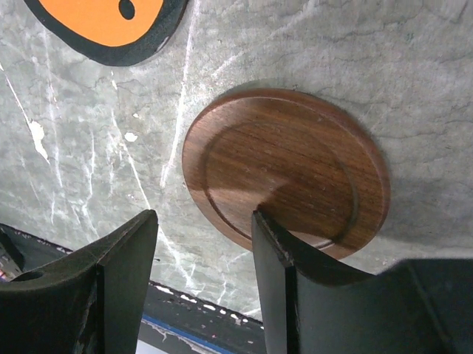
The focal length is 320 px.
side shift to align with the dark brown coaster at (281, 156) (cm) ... 3.1 right
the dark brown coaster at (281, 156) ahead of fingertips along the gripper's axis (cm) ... 0.6
